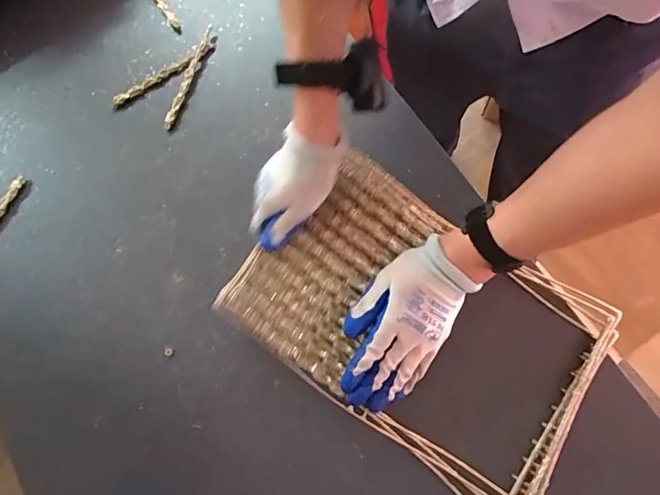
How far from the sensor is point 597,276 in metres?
1.18

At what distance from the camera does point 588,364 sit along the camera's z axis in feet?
1.49

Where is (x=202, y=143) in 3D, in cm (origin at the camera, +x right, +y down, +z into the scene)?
(-16.3, -13.3, 59.3)

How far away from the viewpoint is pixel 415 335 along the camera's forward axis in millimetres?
439

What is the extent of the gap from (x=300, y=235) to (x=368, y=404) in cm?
18.6

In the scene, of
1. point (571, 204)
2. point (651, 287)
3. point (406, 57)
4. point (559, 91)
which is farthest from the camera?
point (651, 287)

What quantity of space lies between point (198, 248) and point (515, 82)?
473 mm

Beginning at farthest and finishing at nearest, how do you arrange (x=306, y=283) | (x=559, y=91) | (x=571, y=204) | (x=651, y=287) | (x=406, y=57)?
(x=651, y=287), (x=406, y=57), (x=559, y=91), (x=306, y=283), (x=571, y=204)

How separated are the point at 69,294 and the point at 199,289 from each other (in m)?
0.16

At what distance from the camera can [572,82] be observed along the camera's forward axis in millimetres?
576

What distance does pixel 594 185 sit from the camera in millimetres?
305

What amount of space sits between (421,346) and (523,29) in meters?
0.35

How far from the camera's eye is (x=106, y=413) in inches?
19.76

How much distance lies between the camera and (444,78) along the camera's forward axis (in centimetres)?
67.8

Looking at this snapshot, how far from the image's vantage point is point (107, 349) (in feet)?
1.73

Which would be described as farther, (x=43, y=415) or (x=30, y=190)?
(x=30, y=190)

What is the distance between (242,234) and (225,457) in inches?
10.01

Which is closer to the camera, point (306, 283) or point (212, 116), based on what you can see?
point (306, 283)

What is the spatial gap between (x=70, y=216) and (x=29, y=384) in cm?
20.6

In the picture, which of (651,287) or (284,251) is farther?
(651,287)

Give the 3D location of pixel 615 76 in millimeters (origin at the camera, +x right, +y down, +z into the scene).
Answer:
(337, -202, 539)

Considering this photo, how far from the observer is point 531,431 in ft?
1.51

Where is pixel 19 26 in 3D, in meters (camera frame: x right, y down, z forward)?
(-0.441, -0.314, 0.662)
